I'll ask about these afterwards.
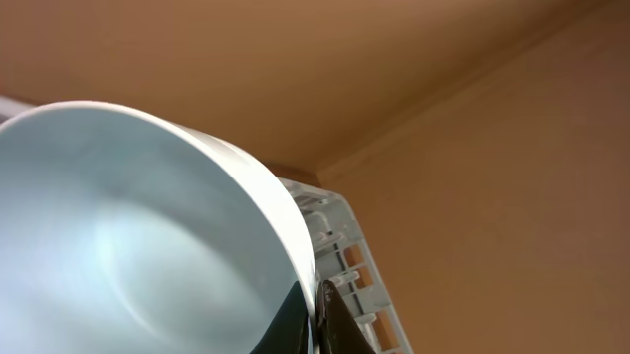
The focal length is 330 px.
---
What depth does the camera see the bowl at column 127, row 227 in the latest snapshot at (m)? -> 0.135
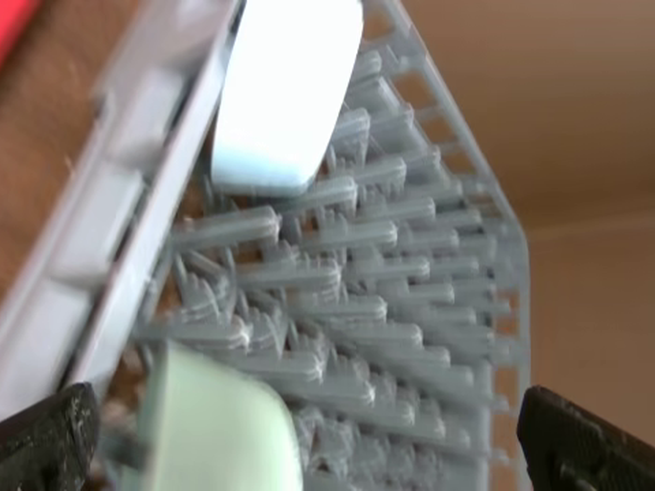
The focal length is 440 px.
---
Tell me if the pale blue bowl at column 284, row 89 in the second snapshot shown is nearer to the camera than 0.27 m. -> Yes
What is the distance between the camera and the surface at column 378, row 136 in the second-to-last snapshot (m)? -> 0.644
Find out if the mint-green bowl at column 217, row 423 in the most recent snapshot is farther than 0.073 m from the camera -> Yes
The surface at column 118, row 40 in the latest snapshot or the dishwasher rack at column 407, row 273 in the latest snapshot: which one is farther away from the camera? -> dishwasher rack at column 407, row 273 in the latest snapshot
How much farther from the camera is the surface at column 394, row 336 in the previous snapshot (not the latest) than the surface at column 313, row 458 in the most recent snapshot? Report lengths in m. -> 0.103
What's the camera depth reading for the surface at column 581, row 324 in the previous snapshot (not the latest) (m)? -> 0.490
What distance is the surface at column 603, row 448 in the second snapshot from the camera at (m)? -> 0.071
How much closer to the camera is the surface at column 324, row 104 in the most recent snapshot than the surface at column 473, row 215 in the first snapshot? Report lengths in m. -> 0.385
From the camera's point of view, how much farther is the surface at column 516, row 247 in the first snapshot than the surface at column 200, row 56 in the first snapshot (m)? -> 0.252
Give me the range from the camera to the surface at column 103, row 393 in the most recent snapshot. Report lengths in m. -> 0.122
